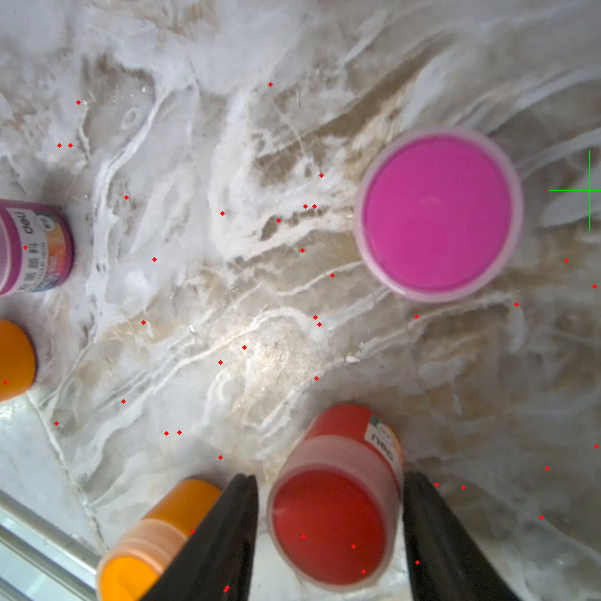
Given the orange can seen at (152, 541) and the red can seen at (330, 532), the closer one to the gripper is the red can.
